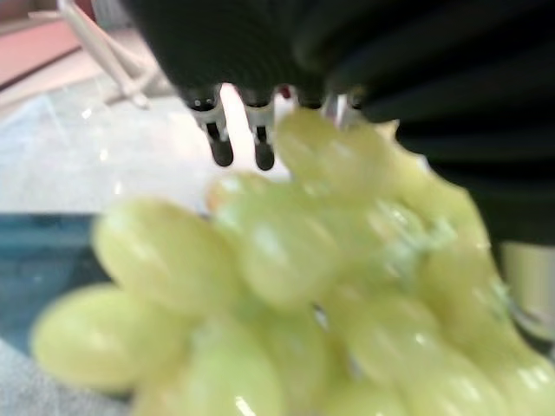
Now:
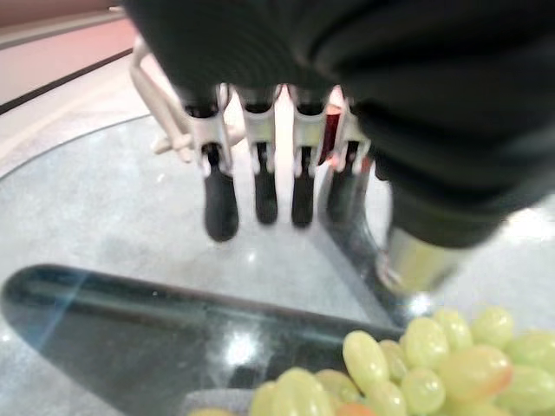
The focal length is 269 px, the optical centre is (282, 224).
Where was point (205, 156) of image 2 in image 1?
moved
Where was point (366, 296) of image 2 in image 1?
hidden
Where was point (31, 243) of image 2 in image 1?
out of view
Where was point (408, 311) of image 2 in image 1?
hidden
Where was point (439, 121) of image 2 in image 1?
on the gripper
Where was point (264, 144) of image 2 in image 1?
on the gripper
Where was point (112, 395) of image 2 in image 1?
hidden
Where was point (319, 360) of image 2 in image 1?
hidden
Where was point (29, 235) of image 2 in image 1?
out of view
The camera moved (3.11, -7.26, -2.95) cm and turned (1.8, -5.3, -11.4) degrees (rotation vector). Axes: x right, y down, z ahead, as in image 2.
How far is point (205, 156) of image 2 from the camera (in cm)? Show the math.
In image 1: it moved, so can't triangulate
Depth ~ 13.2 cm
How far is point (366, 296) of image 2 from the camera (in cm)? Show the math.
In image 1: hidden, so can't triangulate
Depth ~ 22.4 cm
